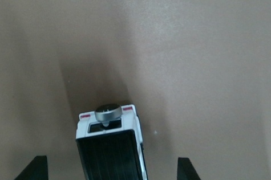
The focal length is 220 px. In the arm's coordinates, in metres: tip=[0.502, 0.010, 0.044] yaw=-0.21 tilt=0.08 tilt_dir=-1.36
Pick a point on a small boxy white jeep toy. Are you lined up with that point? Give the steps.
Small boxy white jeep toy: pixel (113, 170)
Spot straight below the gripper: (114, 163)
Error right in the picture ≈ -0.001 m
Error up in the picture ≈ -0.003 m
Picture right, in the arm's axes = (cos(yaw), sin(yaw)) = (cos(-0.21), sin(-0.21)) = (0.978, -0.208)
Picture up, in the arm's axes = (-sin(yaw), cos(yaw)) = (0.208, 0.978)
Move = error right · picture right + error up · picture up = -0.001 · (0.978, -0.208) + (-0.003) · (0.208, 0.978) = (-0.002, -0.003) m
Target = tip + move = (0.502, 0.010) + (-0.002, -0.003) = (0.500, 0.007) m
Length of the move = √((-0.002)² + (-0.003)²) = 0.004 m
Lined up (within 0.02 m)? 0.004 < 0.02, so yes
